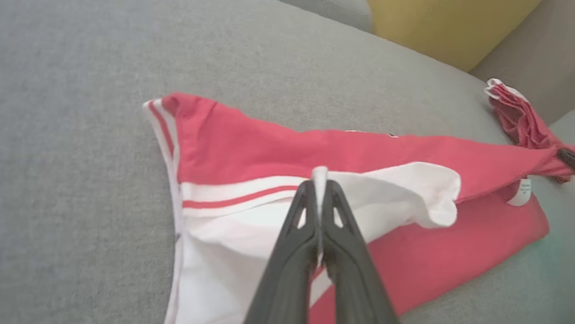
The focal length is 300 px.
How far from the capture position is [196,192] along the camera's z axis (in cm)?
16.4

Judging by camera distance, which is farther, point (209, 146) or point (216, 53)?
point (216, 53)

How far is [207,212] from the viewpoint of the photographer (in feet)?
0.524

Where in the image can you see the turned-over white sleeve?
(392, 192)

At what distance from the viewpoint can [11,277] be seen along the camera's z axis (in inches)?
5.29

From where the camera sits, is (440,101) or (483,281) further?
(440,101)

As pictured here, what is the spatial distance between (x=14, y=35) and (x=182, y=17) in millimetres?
123

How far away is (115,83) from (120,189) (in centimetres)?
7.9

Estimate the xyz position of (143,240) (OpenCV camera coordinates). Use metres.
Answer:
(-0.075, 0.041, 0.163)

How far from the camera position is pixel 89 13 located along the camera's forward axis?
236mm

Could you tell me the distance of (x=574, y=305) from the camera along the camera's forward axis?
30.9 centimetres

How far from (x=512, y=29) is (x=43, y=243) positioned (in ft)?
3.090

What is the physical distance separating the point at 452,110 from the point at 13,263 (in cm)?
46.4

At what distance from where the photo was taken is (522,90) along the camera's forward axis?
2.261ft

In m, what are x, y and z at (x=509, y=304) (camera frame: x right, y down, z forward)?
(0.215, 0.139, 0.261)

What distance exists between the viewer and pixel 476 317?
23.6cm

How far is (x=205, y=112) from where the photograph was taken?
17.5 cm
